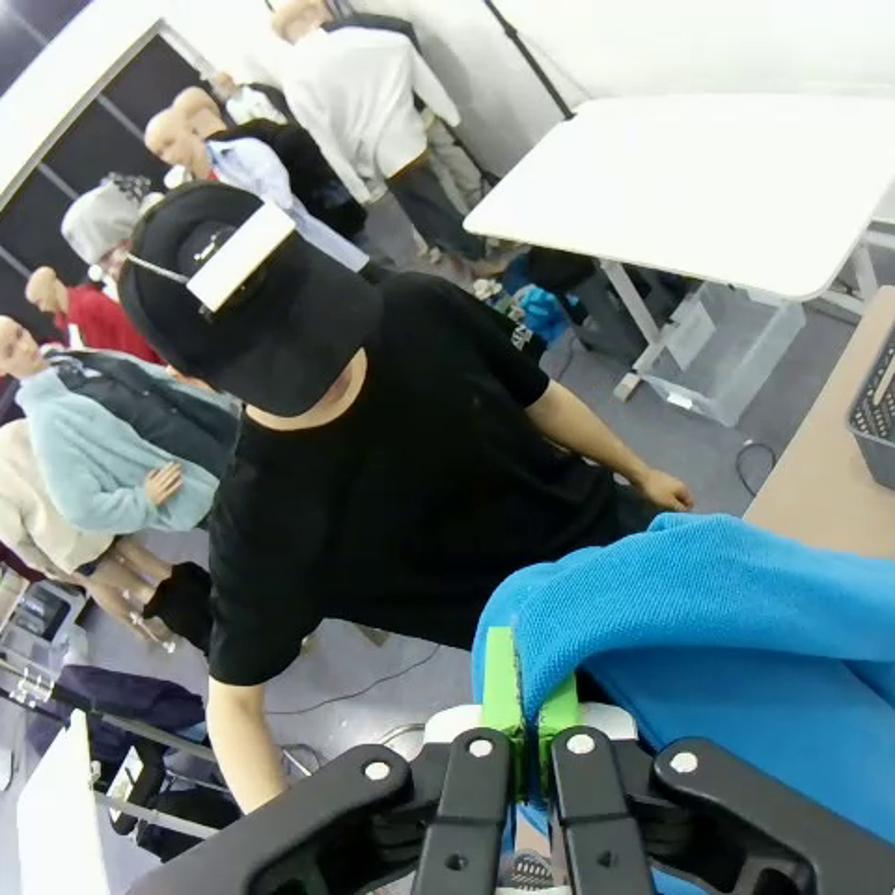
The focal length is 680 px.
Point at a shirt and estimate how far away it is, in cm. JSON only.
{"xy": [385, 517], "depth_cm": 73.8}
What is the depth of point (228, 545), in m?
0.683
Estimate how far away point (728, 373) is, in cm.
215.6
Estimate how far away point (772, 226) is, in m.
1.137
